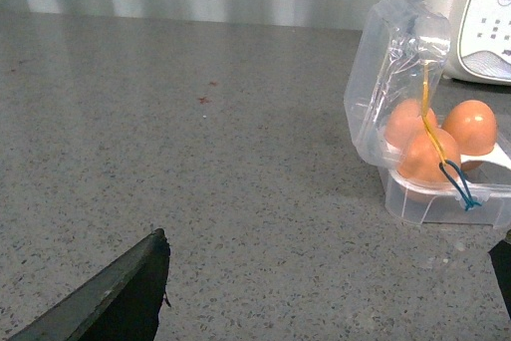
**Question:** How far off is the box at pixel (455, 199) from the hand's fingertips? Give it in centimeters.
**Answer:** 18.2 cm

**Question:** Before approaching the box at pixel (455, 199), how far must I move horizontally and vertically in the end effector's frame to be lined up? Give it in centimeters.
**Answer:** 9.5 cm to the right and 8.1 cm down

